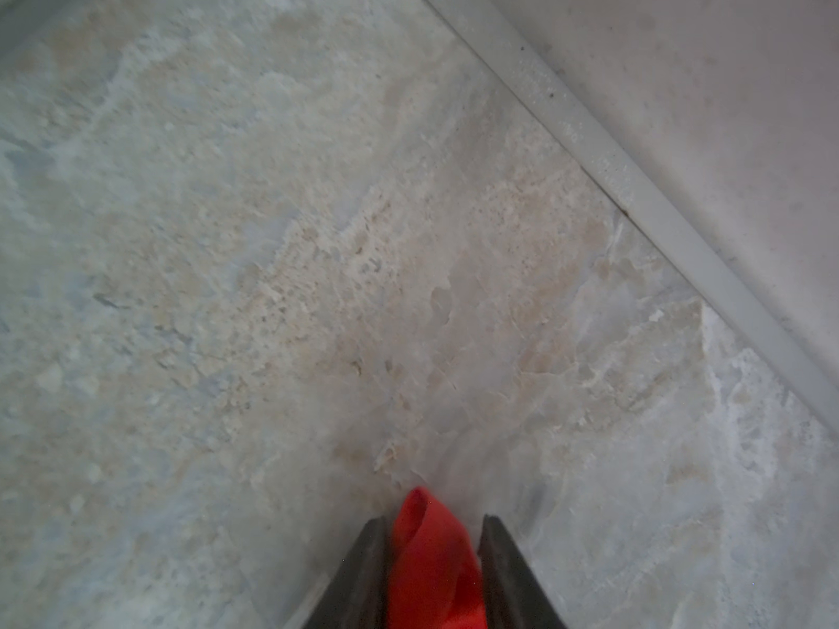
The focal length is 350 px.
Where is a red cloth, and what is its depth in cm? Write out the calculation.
Location: (435, 577)
Opposite edges: (394, 557), (476, 557)
Span in pixels = 476 - 394 = 82 px
True span ≈ 2.0 cm
Distance = focal length * true span / span in pixels = 350 * 2.0 / 82 = 8.5 cm
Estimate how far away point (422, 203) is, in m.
0.107
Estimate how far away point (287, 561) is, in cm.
9.2
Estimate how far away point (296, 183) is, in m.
0.098
